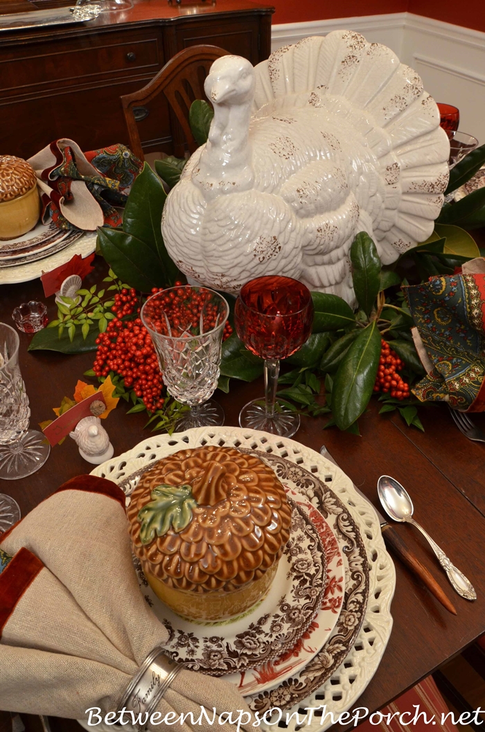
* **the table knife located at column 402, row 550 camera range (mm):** 666
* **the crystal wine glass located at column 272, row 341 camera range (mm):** 722
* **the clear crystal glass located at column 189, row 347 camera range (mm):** 733
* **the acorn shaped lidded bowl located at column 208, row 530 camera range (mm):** 534
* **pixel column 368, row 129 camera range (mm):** 889
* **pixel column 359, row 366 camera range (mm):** 795
